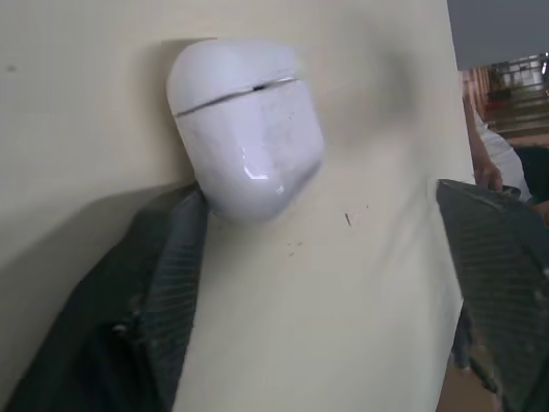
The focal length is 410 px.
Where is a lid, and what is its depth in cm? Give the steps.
Location: (214, 69)
Endpoints: (219, 40), (236, 93)
Span in pixels = sqrt((236 - 219)^2 + (93 - 40)^2) = 56 px
Actual span ≈ 1.2 cm
Distance = focal length * actual span / span in pixels = 410 * 1.2 / 56 = 8.8 cm
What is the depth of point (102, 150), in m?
0.081
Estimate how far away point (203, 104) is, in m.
0.083
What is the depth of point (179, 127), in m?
0.089
